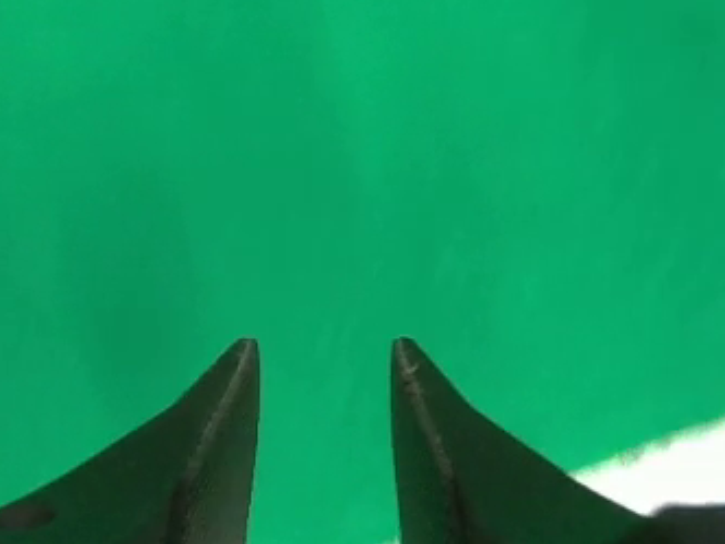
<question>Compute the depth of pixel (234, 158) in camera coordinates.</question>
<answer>Roughly 245 mm.</answer>
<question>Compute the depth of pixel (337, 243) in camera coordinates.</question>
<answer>Roughly 251 mm.</answer>
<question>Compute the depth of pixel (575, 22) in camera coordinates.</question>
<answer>Roughly 239 mm.</answer>
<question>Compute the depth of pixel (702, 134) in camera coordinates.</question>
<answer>Roughly 246 mm.</answer>
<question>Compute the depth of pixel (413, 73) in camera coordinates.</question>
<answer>Roughly 241 mm.</answer>
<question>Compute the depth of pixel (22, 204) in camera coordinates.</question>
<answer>Roughly 248 mm.</answer>
